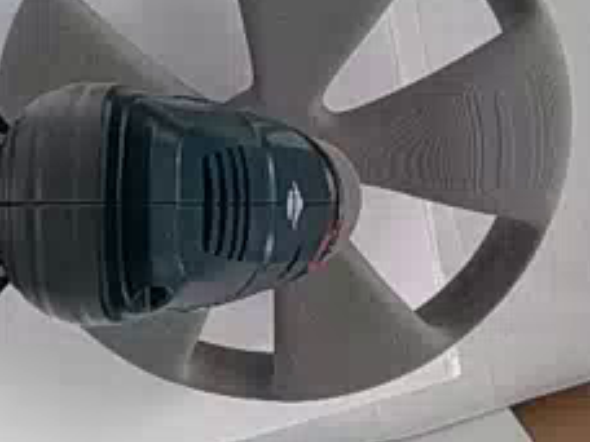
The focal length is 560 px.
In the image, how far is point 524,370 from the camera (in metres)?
1.231

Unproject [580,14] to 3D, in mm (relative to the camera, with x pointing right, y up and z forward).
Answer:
(481, 352, 988)

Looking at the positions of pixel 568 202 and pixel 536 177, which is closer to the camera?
pixel 536 177

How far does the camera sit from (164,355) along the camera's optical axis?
12.31 inches

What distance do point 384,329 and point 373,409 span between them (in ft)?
3.126

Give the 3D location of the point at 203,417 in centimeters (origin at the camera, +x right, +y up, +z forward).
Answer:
(-7.5, -15.8, 44.8)

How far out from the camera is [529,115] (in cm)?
26.5

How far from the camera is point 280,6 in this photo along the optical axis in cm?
24.4

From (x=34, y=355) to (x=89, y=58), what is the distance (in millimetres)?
255

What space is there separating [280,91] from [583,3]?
91.7 centimetres

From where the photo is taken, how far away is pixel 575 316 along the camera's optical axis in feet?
3.967

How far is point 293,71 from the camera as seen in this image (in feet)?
0.867

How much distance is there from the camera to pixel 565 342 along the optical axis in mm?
1227

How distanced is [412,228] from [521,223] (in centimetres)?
12.7

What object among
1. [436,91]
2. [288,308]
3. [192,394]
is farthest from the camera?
[192,394]

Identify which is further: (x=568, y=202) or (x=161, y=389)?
(x=568, y=202)

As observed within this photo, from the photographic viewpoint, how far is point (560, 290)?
1177mm

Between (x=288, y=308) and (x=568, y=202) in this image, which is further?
(x=568, y=202)

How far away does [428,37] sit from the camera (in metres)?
0.940

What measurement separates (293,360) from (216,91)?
17.6cm

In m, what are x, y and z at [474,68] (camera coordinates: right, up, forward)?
(0.080, 0.069, 0.258)

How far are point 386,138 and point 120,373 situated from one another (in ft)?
0.914

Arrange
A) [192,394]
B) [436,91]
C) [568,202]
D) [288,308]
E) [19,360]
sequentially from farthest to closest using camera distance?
[568,202], [192,394], [19,360], [288,308], [436,91]
